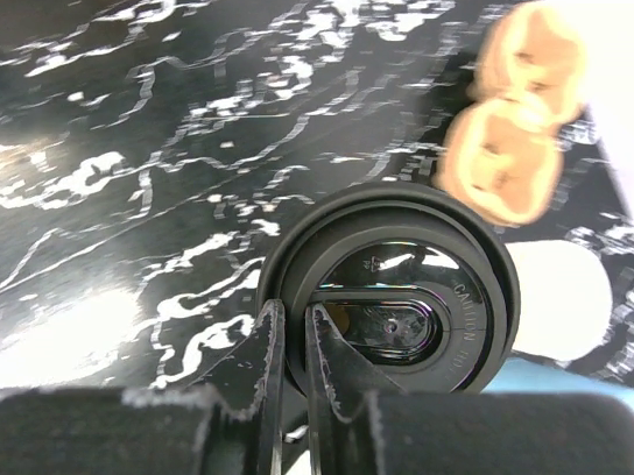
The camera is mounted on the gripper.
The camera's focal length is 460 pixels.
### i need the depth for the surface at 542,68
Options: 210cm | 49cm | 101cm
49cm

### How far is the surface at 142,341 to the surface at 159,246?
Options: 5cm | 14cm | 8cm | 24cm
8cm

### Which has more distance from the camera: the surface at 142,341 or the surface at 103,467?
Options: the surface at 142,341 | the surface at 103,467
the surface at 142,341

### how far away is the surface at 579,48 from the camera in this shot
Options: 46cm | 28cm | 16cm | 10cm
46cm

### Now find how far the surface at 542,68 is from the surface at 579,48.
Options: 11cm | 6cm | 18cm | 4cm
4cm

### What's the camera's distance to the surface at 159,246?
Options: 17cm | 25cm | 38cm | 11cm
38cm

